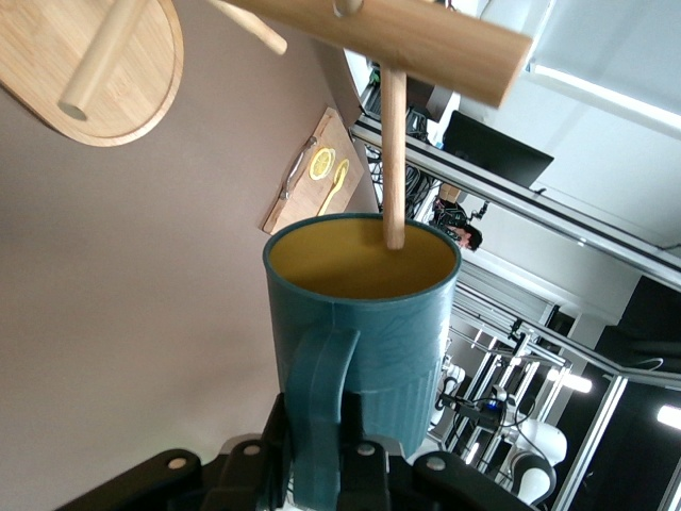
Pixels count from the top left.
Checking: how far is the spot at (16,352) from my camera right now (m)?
approximately 0.365 m
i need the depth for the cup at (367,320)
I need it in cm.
approximately 13.3 cm
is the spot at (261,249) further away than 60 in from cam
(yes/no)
no
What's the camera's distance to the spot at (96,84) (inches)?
approximately 5.8 in
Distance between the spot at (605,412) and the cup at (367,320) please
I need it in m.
approximately 1.861 m
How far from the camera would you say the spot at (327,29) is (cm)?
approximately 15.0 cm
